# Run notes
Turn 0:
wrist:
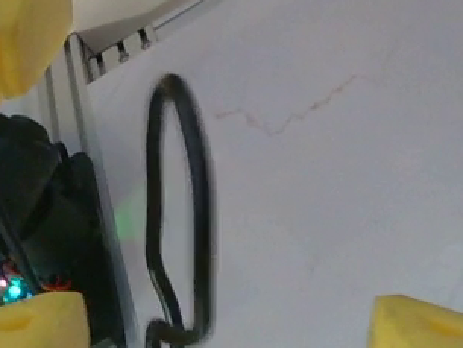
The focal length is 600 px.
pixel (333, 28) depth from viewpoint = 0.53 metres
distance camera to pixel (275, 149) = 0.48 metres
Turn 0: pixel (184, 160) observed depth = 0.52 metres
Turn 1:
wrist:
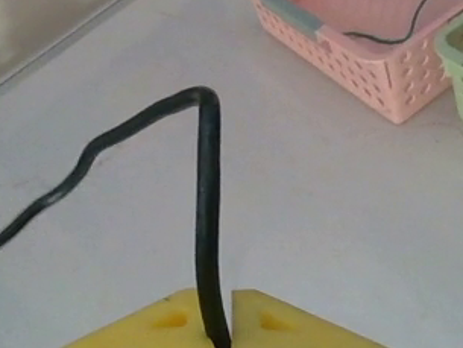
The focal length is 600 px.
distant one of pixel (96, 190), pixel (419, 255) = pixel (96, 190)
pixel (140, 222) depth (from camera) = 0.49 metres
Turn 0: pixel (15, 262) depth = 0.44 metres
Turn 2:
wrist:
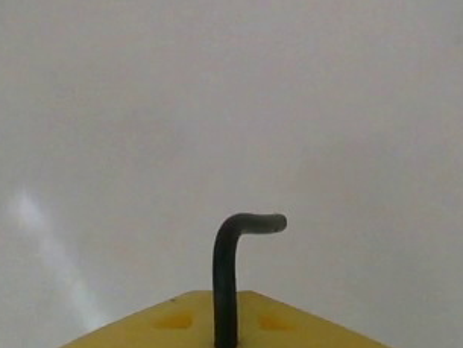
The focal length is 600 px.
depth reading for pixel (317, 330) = 0.08 metres
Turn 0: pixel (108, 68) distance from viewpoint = 0.67 metres
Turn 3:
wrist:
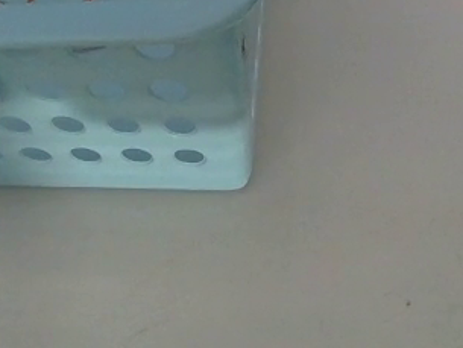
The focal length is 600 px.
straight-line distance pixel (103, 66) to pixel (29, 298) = 0.08 metres
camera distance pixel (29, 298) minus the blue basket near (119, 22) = 0.06 metres
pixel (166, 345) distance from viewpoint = 0.16 metres
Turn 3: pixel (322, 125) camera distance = 0.19 metres
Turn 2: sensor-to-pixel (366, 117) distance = 0.17 metres
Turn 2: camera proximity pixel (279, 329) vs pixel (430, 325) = pixel (279, 329)
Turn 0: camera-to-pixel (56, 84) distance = 0.67 metres
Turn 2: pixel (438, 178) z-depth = 0.17 metres
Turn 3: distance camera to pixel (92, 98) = 0.13 metres
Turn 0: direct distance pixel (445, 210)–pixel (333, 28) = 0.21 metres
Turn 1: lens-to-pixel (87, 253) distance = 0.49 metres
